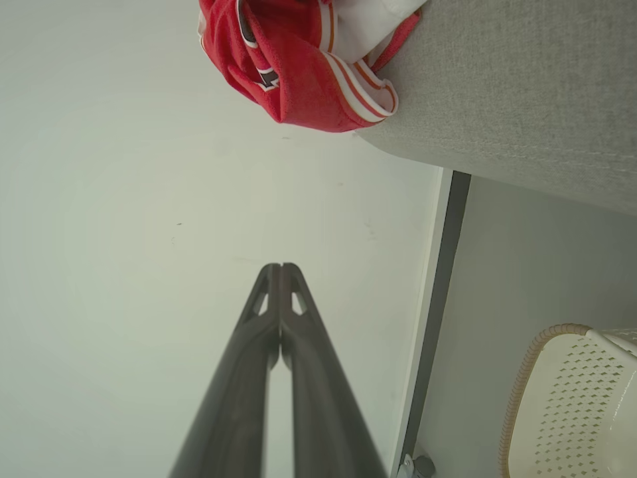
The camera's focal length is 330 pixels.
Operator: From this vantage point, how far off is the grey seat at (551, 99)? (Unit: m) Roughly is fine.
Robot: 0.15 metres.
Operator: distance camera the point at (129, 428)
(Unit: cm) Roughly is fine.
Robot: 76 centimetres.
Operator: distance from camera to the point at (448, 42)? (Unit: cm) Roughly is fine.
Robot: 20 centimetres.
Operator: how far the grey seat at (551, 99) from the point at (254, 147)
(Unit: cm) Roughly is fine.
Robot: 50 centimetres.
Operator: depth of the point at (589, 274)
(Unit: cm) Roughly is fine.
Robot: 47 centimetres.
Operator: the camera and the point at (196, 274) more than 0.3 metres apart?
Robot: Yes.
